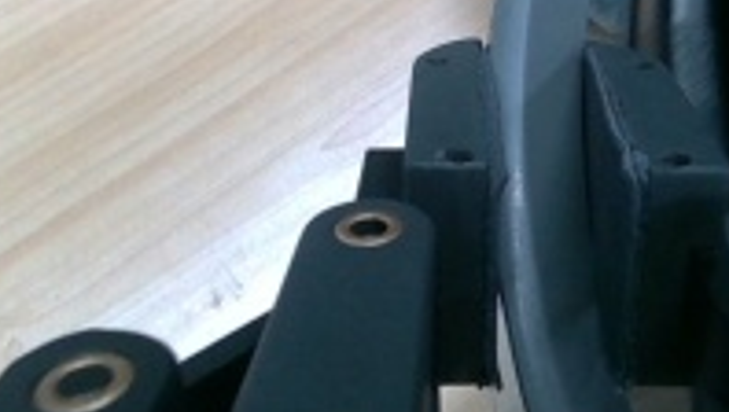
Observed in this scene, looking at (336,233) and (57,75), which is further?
(57,75)

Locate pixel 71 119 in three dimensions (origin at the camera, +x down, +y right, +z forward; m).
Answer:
(-0.042, -0.136, 0.400)

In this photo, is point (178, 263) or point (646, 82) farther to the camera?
point (178, 263)

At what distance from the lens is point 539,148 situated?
3.83 inches

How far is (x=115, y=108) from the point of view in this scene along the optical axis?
40.3 cm

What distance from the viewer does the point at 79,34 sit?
1.362ft

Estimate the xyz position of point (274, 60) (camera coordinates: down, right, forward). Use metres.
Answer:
(-0.074, -0.044, 0.412)

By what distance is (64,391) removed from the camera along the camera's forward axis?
0.066 meters

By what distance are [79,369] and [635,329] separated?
53mm

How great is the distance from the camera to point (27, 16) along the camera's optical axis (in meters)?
0.418

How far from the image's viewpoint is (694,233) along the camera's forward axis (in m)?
0.078

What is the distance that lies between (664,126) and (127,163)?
0.341 m

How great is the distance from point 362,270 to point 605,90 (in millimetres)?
39

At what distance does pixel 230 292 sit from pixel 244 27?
13.7cm

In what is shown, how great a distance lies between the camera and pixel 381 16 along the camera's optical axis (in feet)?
1.383

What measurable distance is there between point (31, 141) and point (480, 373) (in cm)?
35.2

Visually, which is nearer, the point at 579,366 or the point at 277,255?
the point at 579,366

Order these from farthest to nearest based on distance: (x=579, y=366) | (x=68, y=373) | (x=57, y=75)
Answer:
(x=57, y=75) → (x=579, y=366) → (x=68, y=373)

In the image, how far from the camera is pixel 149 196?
0.388 m

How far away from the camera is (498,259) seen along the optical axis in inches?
3.72

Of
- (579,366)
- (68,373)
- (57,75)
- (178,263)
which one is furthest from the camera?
(57,75)

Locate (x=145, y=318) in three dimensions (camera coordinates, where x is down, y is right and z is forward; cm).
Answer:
(4.8, -9.3, 37.0)

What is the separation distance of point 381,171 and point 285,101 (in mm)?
317
